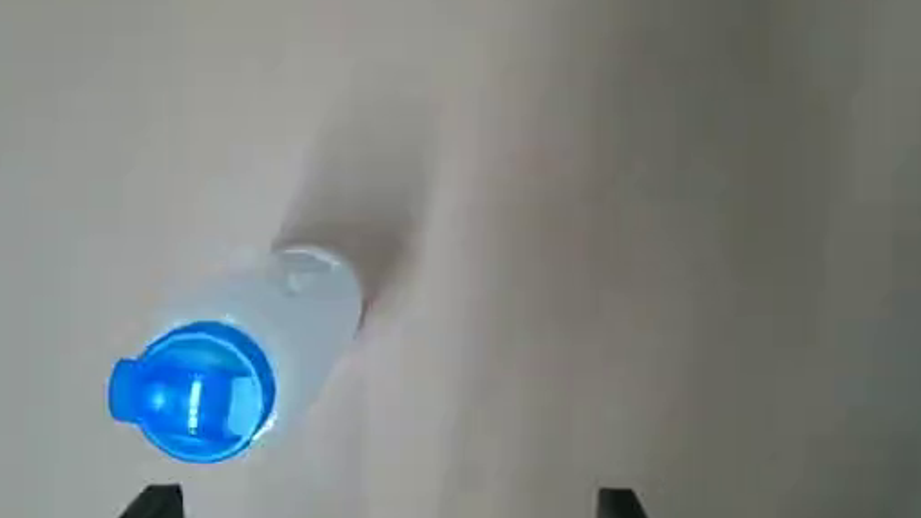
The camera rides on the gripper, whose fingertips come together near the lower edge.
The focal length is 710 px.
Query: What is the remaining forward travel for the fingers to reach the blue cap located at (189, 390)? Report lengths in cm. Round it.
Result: Approx. 14cm
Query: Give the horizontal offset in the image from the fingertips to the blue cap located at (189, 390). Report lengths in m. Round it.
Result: Left by 0.10m
